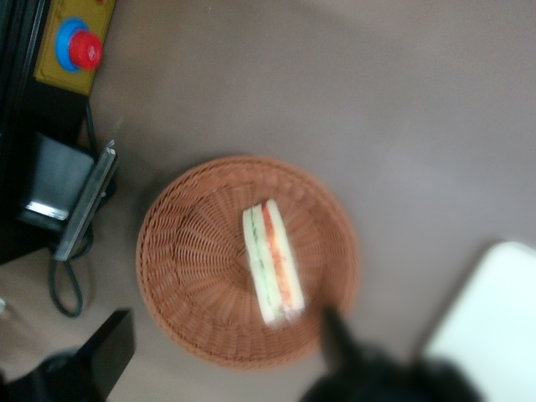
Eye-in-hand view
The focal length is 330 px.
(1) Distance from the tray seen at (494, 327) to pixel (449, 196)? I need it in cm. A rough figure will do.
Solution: Best guess: 21 centimeters.
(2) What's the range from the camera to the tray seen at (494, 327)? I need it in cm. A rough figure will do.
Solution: Maybe 48 centimeters.
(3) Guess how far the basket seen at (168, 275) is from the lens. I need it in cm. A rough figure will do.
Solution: Its depth is about 47 centimeters.
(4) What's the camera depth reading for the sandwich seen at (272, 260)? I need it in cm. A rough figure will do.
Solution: Its depth is about 38 centimeters.
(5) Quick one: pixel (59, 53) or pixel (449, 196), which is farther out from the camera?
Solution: pixel (449, 196)
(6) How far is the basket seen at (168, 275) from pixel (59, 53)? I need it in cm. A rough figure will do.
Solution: Straight line: 30 centimeters.
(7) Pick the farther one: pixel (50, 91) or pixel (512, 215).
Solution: It would be pixel (512, 215).
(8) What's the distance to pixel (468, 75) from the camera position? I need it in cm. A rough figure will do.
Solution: I'd say 43 centimeters.
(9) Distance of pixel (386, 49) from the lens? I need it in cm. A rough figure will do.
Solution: Roughly 42 centimeters from the viewpoint.
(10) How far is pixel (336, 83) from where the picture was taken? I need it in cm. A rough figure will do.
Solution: Around 43 centimeters.
